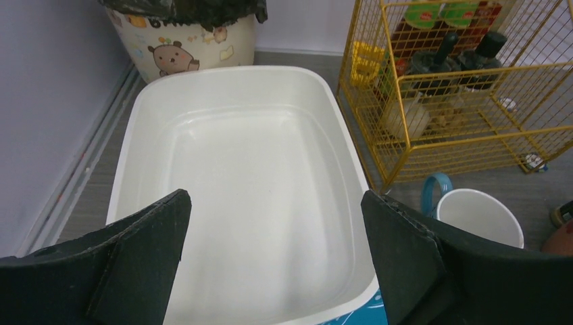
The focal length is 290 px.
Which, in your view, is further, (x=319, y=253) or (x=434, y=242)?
(x=319, y=253)

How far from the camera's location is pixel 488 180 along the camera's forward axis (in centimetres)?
43.9

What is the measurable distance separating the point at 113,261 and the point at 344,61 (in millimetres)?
459

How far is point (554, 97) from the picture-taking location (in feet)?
1.834

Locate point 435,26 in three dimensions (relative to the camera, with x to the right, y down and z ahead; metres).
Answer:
(0.199, -0.183, 0.386)

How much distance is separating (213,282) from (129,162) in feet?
0.562

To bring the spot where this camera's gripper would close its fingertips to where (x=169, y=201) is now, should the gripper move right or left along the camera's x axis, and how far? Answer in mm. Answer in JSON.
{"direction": "left", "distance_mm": 47}

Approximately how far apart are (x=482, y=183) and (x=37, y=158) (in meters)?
0.658

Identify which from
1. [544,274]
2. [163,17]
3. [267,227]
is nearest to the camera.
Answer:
[544,274]

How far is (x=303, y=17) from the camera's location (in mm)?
588

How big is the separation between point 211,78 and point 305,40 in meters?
0.274

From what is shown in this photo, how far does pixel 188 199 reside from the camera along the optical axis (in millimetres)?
144

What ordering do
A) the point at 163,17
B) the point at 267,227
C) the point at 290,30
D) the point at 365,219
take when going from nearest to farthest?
the point at 365,219
the point at 163,17
the point at 267,227
the point at 290,30

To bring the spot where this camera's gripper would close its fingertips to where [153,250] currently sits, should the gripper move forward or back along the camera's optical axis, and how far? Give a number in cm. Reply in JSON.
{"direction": "back", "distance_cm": 4.7}

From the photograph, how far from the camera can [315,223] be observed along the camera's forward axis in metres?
0.383

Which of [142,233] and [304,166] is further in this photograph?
[304,166]

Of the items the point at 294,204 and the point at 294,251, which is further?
the point at 294,204

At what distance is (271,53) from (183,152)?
30.3cm

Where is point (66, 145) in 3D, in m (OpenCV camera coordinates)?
(-0.359, -0.028, 0.472)

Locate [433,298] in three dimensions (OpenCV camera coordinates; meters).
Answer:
(0.043, 0.039, 0.084)

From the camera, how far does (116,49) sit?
58.8 cm

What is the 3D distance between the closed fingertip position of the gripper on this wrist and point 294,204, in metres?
0.252

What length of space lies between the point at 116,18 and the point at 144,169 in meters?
0.208

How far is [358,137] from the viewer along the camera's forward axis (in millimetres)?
478

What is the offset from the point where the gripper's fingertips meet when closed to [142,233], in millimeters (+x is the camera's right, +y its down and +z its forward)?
(-43, 4, -55)

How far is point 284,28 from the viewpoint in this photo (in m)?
0.606

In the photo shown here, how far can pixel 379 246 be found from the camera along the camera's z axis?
12.6 centimetres
